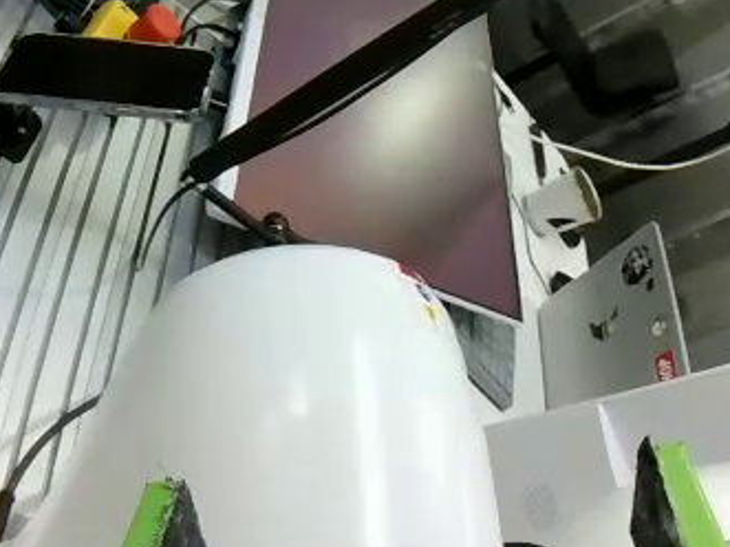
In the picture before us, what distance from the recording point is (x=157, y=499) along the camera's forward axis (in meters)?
0.127

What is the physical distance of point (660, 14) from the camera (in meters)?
3.368

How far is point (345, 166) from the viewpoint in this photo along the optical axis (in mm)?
815

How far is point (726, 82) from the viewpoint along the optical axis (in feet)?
10.011

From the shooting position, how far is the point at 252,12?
868mm

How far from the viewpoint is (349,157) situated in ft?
2.709

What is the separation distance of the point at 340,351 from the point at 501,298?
2.342 ft

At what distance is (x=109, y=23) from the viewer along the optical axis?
0.673 metres

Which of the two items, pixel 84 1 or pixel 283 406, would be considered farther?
pixel 84 1

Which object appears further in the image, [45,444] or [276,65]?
[276,65]

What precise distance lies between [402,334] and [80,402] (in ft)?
1.434

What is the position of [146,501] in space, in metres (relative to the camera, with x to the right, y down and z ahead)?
(-0.036, 0.038, 0.126)

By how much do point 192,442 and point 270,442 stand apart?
0.019 metres

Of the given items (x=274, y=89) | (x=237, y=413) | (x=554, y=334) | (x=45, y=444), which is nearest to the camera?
(x=237, y=413)

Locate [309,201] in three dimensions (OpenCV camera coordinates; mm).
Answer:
(-52, -69, 764)

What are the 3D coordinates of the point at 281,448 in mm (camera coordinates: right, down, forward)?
(-19, 40, 180)

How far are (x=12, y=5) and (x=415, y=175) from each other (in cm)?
46.0

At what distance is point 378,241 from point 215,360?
603mm

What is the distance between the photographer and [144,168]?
729 millimetres

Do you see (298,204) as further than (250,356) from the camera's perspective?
Yes

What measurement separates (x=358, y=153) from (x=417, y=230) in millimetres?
102

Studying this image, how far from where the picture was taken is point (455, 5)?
0.489m

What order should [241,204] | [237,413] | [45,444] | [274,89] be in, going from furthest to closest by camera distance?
1. [274,89]
2. [241,204]
3. [45,444]
4. [237,413]
